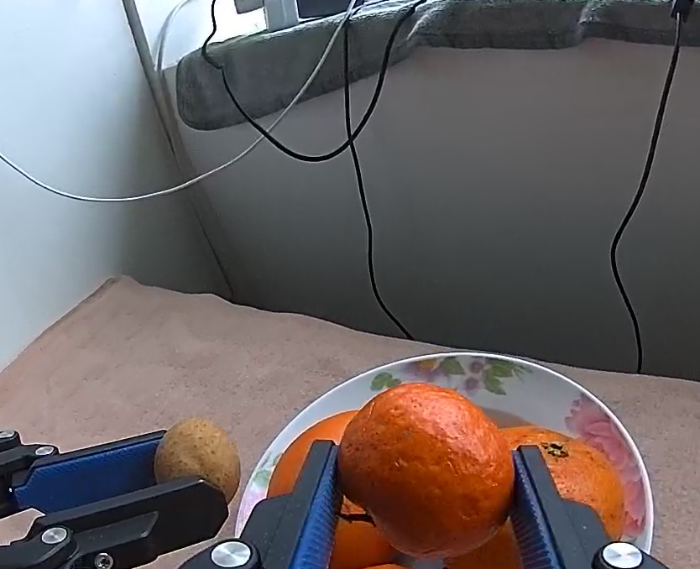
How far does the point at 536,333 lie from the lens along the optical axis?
0.44m

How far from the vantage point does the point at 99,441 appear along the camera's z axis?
0.33 meters

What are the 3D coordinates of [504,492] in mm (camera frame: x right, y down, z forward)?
(31, 42, 95)

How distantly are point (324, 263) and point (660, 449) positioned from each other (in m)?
0.39

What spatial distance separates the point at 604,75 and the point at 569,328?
21.8 centimetres

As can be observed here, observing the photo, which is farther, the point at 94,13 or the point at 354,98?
the point at 94,13

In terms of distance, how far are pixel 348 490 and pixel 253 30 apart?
0.53 metres

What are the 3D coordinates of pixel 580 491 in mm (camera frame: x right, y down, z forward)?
(72, 66, 143)

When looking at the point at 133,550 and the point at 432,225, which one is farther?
the point at 432,225

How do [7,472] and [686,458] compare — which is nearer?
[7,472]

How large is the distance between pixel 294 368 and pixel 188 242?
1.163ft

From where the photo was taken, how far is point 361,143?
427 mm

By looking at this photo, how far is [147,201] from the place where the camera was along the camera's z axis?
0.57m

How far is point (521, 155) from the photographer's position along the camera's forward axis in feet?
1.17

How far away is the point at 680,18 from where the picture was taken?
231mm

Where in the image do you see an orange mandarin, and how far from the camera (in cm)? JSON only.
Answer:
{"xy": [427, 468], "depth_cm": 9.4}

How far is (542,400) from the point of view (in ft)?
0.75

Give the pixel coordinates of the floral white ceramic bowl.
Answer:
(627, 460)

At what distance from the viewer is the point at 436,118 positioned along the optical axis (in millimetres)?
378
